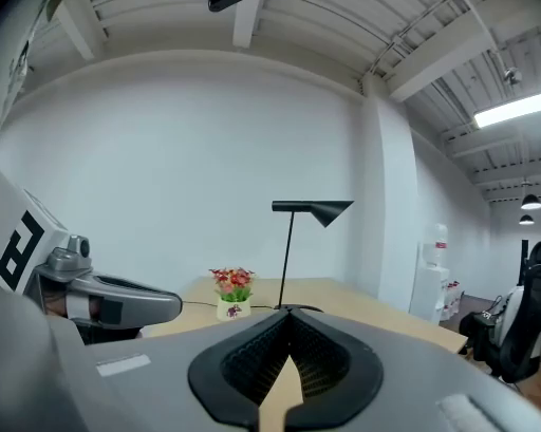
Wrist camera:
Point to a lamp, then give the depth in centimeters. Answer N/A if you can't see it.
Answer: (314,207), 56 centimetres
